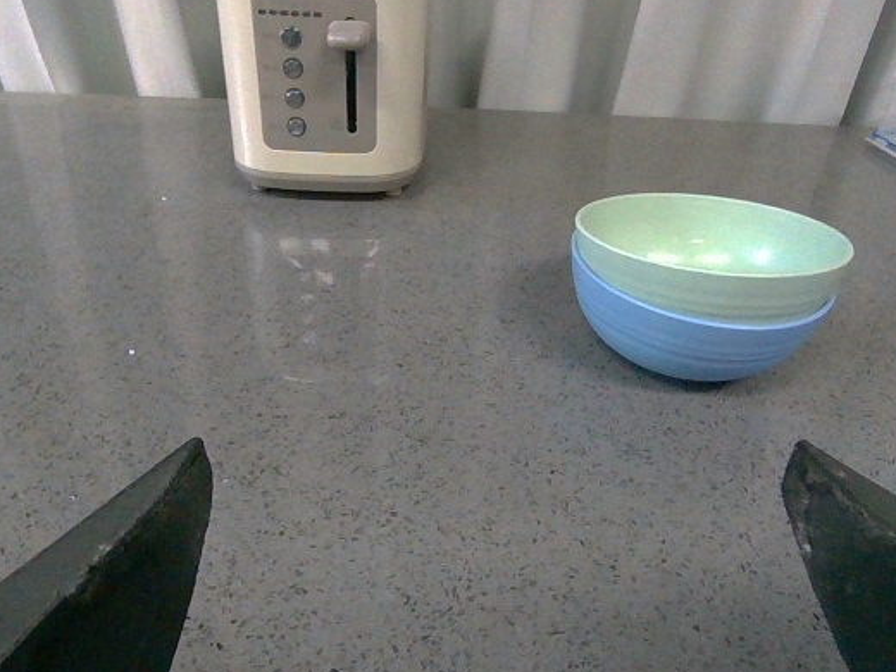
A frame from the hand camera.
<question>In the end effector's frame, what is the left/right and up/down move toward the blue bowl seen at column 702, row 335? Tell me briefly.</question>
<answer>It's 116 mm right and 92 mm down.</answer>
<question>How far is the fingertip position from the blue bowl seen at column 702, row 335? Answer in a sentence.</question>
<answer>Measured from the fingertips, the blue bowl seen at column 702, row 335 is 240 mm away.</answer>
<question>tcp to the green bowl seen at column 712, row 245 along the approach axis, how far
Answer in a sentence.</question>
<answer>The approach-axis offset between the TCP and the green bowl seen at column 712, row 245 is 298 mm.</answer>
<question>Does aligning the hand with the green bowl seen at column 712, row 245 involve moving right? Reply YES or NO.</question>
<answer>YES</answer>
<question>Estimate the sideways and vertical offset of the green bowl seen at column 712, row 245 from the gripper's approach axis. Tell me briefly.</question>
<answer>The gripper should go 162 mm right and 96 mm down.</answer>
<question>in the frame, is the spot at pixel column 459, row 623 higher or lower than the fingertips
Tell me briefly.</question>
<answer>In the frame, the spot at pixel column 459, row 623 appears lower than the fingertips.</answer>
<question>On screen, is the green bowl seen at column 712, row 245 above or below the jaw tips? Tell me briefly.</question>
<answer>In the shot, the green bowl seen at column 712, row 245 is above the jaw tips.</answer>
